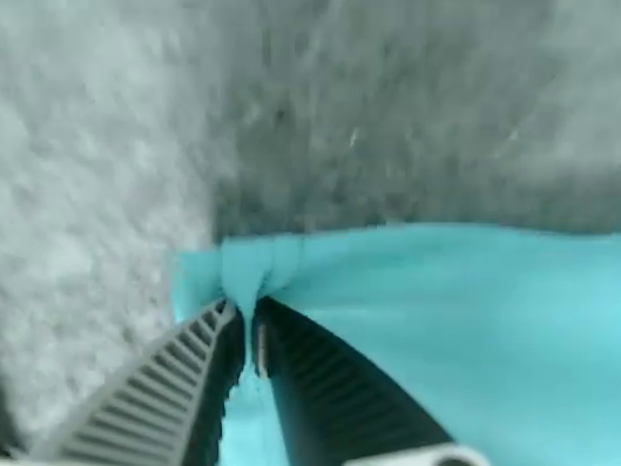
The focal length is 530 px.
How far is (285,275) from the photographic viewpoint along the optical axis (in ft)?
0.450

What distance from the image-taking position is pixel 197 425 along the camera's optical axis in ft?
0.296

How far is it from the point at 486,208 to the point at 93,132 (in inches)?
4.16

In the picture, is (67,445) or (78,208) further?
(78,208)

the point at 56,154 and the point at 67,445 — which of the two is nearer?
the point at 67,445

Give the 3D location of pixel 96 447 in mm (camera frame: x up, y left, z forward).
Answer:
(-33, 33, 81)

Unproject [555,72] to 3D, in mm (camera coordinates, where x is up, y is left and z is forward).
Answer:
(39, -59, 132)

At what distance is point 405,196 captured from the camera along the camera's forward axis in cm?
14.6

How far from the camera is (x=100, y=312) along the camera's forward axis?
158 millimetres

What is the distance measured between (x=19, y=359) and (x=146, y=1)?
11.4 centimetres

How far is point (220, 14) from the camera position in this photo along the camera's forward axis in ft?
0.392

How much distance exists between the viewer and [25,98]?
0.415ft

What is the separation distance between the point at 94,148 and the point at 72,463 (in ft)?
0.267

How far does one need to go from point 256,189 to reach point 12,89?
0.212ft

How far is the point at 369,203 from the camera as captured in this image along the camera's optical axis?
0.479ft

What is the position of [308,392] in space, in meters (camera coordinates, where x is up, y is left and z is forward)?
(-0.030, 0.000, 0.100)

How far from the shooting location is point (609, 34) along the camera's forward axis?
0.421 feet

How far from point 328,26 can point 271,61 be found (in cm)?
1.5

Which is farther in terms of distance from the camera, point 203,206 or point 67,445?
point 203,206

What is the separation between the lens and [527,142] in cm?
14.0
